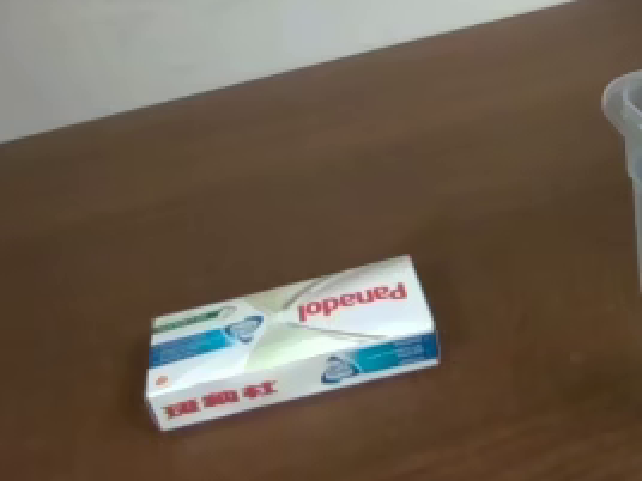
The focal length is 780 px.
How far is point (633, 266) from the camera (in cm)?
35.9
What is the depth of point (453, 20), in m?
0.643
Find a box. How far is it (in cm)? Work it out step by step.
Position in the image: (322, 336)
Edge pixels: (146, 377), (428, 309)
Apparent size = sqrt((428 - 146)**2 + (377 - 309)**2) = 290 px
Actual size ~ 12.2 cm
Depth = focal length * actual size / apparent size = 780 * 12.2 / 290 = 32.8 cm
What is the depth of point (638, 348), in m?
0.317
